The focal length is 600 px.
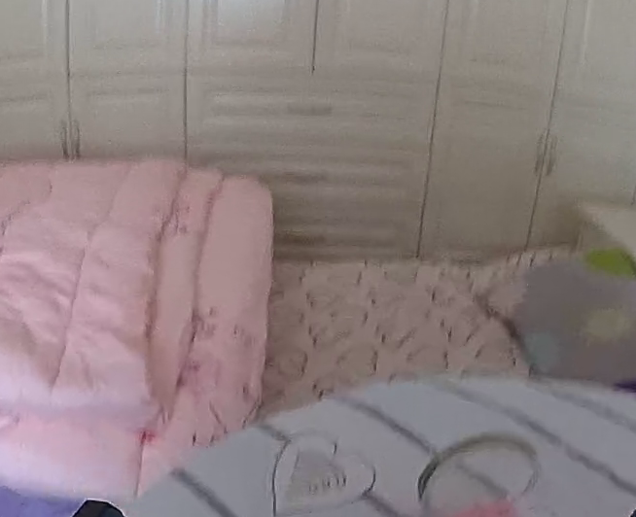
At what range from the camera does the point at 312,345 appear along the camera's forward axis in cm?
124.0

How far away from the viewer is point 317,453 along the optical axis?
35.2 centimetres

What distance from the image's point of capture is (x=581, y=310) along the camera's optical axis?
1148mm

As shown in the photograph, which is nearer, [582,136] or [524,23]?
[524,23]

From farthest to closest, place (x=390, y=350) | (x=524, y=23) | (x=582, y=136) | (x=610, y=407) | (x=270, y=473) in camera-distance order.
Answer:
1. (x=582, y=136)
2. (x=524, y=23)
3. (x=390, y=350)
4. (x=610, y=407)
5. (x=270, y=473)

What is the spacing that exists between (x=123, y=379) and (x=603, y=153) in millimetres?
1794

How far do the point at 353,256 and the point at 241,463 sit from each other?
1.703m

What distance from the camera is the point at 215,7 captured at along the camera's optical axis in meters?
1.711

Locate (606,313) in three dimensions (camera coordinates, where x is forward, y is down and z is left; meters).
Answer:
(1.106, 0.100, -0.578)

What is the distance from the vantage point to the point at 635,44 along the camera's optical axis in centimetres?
175.5

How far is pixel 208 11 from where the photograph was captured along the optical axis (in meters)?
1.712

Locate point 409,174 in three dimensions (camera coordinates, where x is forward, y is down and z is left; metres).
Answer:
(1.934, -0.278, -0.295)

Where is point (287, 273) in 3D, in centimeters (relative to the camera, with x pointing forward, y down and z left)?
(152.5, 3.7, 7.8)

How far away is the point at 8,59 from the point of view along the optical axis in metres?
1.720

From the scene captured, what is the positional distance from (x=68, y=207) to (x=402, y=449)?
999 mm

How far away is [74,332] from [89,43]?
128.6cm

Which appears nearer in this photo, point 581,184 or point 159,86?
point 159,86

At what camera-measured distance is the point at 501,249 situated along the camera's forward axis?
204.8 cm

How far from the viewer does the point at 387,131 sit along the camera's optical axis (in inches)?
73.87

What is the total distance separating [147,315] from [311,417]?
537 mm

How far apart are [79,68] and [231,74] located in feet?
1.638

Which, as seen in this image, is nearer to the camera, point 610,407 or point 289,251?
point 610,407

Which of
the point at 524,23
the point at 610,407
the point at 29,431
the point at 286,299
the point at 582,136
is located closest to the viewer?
the point at 610,407
